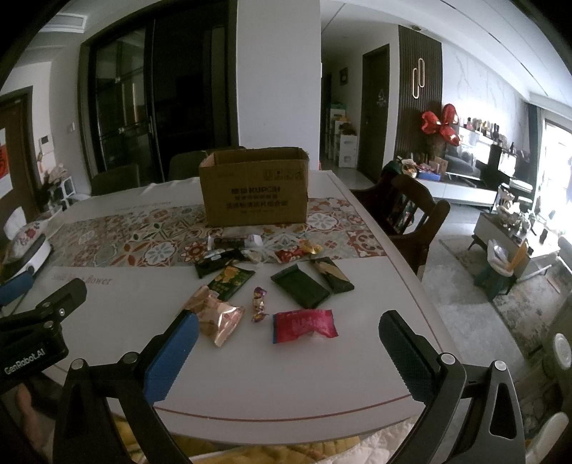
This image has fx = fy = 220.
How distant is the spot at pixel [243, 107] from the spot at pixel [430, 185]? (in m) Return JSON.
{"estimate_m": 2.12}
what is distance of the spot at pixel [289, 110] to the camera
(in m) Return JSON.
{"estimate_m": 1.36}
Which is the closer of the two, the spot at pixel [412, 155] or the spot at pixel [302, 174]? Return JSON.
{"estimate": "spot at pixel [302, 174]"}
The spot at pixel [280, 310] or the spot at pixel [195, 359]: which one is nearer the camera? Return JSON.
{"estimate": "spot at pixel [195, 359]"}
